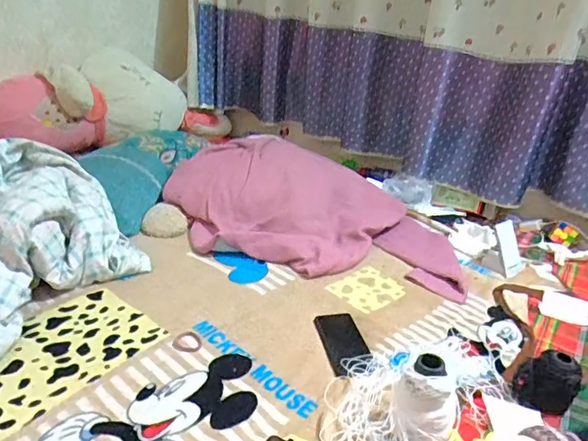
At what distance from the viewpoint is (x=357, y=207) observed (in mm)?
1334

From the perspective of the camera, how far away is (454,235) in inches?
50.63

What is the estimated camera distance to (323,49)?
1556mm

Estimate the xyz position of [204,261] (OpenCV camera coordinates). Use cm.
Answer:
(-20.3, 9.4, 108.8)

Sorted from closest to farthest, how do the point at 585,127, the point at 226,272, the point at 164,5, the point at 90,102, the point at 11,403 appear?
the point at 11,403
the point at 226,272
the point at 585,127
the point at 90,102
the point at 164,5

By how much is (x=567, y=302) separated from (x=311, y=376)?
0.639m

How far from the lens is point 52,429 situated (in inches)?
25.49

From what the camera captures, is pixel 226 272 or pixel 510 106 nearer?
pixel 226 272

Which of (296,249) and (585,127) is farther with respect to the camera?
(585,127)

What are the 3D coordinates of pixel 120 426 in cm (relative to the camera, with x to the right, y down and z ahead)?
(-24.2, 28.8, 66.7)

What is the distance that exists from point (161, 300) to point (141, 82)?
97.9cm

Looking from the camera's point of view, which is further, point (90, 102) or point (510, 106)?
point (90, 102)

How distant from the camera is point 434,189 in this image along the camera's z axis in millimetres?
1478

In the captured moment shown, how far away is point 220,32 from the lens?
1.725m

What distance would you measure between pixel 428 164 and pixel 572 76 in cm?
42.7

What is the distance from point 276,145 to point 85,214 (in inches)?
23.83

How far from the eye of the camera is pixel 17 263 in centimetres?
82.6

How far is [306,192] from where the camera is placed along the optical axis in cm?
128.7

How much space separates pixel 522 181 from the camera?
1.331 meters

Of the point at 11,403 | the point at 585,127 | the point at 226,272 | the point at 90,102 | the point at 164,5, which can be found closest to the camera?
the point at 11,403

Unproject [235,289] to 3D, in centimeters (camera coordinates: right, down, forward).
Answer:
(-12.3, 14.6, 100.7)

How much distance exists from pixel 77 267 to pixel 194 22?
1.120 m

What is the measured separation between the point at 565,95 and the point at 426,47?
38.5cm
